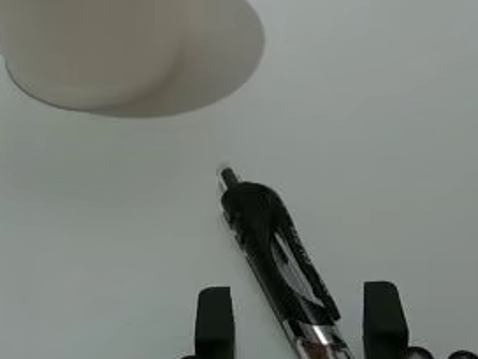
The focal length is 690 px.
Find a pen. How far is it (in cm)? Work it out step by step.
Pixel: (257, 215)
Edges: (279, 323), (329, 297)
Apparent size = √((329 - 279)² + (323 - 297)²) = 56 px
True size ≈ 1.5 cm
Distance from the camera = focal length · true size / apparent size = 690 · 1.5 / 56 = 18.5 cm
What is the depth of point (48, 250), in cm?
20.1
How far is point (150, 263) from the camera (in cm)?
20.0
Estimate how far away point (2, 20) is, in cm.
21.3
